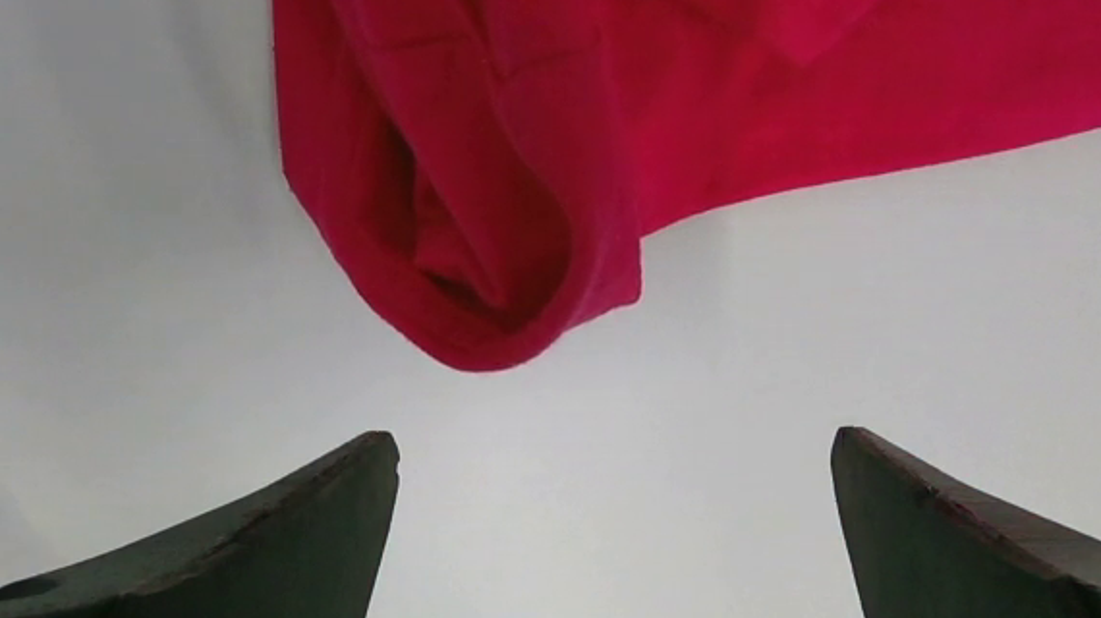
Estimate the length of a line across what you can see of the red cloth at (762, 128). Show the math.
Actual size ≈ 21.4 cm
Edge pixels: (281, 128), (1088, 128)
Size in pixels = 1088 − 281 = 807 px
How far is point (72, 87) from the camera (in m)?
0.162
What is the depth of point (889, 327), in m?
0.243
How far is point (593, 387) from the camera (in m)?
0.229
